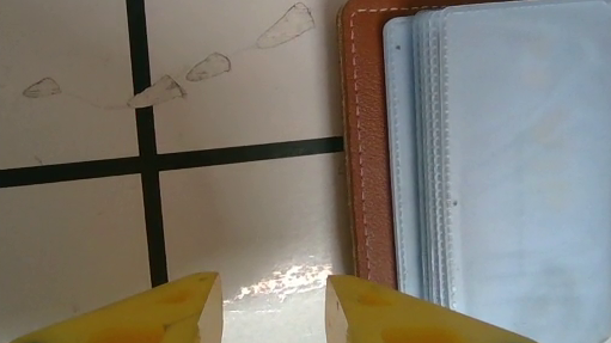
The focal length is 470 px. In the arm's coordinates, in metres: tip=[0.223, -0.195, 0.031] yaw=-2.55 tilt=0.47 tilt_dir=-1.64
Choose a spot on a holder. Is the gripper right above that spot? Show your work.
Holder: at (508, 158)
Where the gripper would land: (245, 254)
Gap right in the image ≈ 0.063 m
Gap up in the image ≈ 0.024 m
Image right, in the arm's axes = (cos(yaw), sin(yaw)) = (cos(-2.55), sin(-2.55)) = (-0.830, -0.558)
Image up, in the arm's axes = (-sin(yaw), cos(yaw)) = (0.558, -0.830)
Move = gap right × image right + gap up × image up = 0.063 × (-0.830, -0.558) + 0.024 × (0.558, -0.830) = (-0.039, -0.055) m
Target = tip + move = (0.223, -0.195) + (-0.039, -0.055) = (0.184, -0.250) m
Distance to move = √((-0.039)² + (-0.055)²) = 0.067 m
Lined up (within 0.02 m)? 0.067 ≥ 0.02, so no
